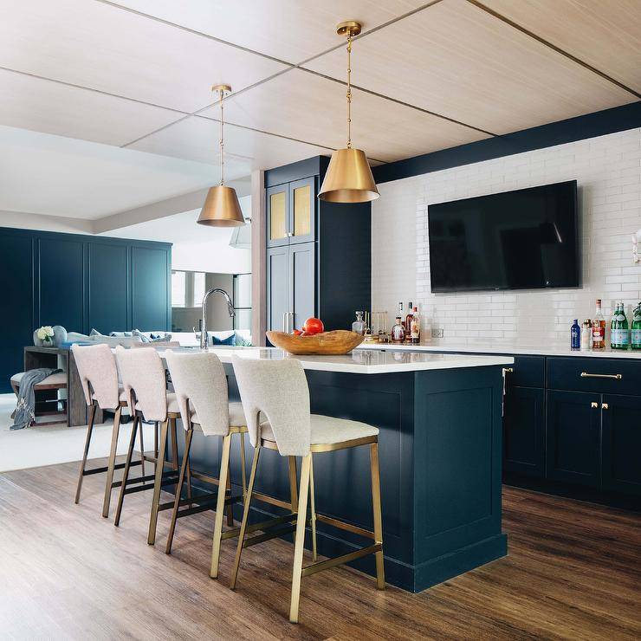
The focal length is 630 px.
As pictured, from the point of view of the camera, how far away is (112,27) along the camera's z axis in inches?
123

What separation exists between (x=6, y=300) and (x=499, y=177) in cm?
861

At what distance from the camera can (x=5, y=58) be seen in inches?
137

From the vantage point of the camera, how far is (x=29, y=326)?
10.6 meters

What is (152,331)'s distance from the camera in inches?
482

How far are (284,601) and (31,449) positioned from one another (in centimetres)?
396

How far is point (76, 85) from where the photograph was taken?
152 inches

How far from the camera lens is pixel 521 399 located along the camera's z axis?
165 inches

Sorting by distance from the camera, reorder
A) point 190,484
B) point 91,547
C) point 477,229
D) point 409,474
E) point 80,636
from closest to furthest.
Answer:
1. point 80,636
2. point 409,474
3. point 91,547
4. point 190,484
5. point 477,229

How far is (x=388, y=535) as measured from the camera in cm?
273

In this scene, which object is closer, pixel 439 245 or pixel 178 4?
pixel 178 4

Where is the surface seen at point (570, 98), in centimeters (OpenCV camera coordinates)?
(164, -145, 409)

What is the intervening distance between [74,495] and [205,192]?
5046mm

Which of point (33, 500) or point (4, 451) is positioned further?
point (4, 451)

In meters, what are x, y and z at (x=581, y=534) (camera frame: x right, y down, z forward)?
(1.39, 1.14, 3.32)

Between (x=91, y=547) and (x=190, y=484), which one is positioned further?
(x=190, y=484)

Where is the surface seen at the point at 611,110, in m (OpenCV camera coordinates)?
(2.00, -1.44, 4.28)

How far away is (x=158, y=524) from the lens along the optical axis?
3488 mm

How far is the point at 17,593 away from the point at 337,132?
3746mm

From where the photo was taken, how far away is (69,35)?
3207 mm

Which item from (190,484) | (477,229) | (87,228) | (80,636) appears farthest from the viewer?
(87,228)

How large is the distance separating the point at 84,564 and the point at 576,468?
2.89 metres

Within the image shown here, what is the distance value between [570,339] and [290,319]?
2.02 m
